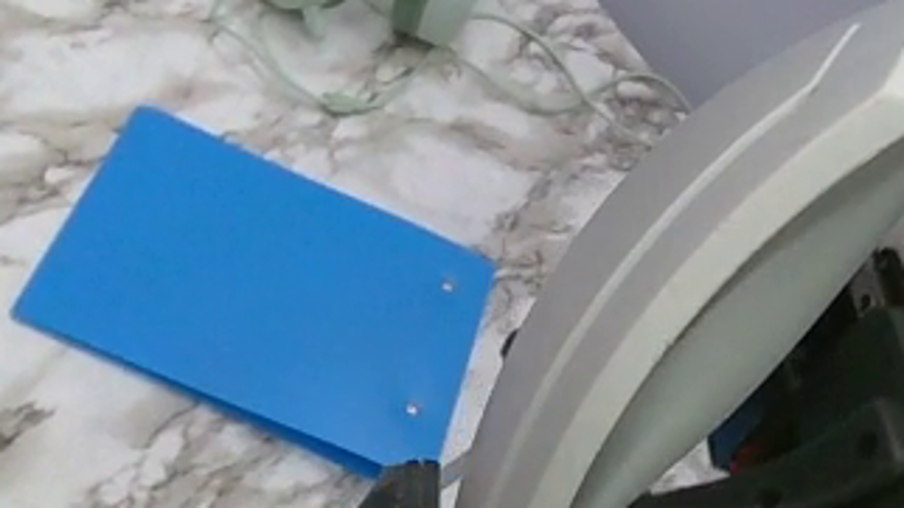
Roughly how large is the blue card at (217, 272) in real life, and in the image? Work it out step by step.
Real span ≈ 22.7 cm
Edges: (73, 208), (461, 380)
Apparent span = √((461 - 73)² + (380 - 208)²) = 424 px
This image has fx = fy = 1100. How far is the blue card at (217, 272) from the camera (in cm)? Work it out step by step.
Depth = focal length × real span / apparent span = 1100 × 22.7 / 424 = 58.9 cm
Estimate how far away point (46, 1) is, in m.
0.632
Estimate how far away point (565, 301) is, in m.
0.107
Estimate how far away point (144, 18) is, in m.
0.661
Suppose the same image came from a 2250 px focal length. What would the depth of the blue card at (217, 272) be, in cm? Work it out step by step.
Depth = focal length × real span / apparent span = 2250 × 22.7 / 424 = 120.5 cm
